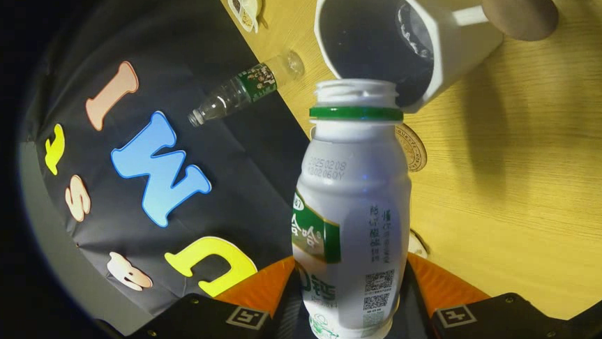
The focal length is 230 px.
Looking at this photo, what's the depth of pixel column 477, row 186 in m? Round it.
About 0.20 m
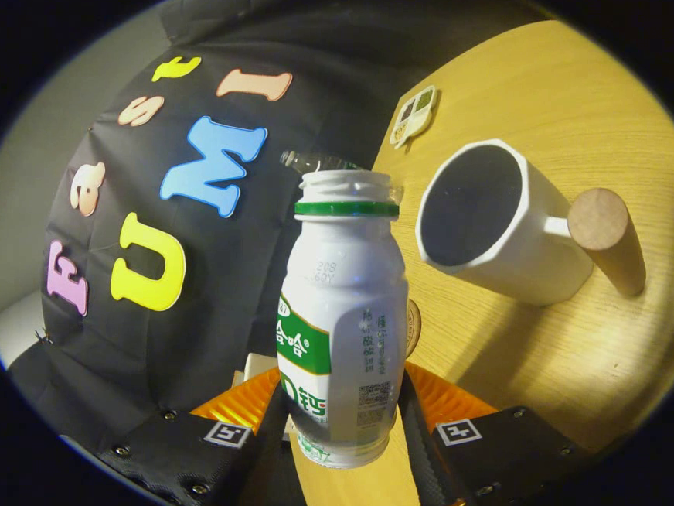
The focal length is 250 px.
Looking at this photo, what's the depth of pixel column 280, row 128 in m? Round it.
About 0.72 m
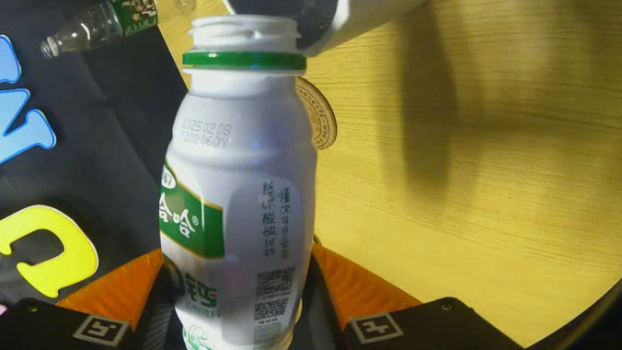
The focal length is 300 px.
Looking at this photo, what's the depth of pixel column 222, row 219 in m? Round it.
About 0.08 m
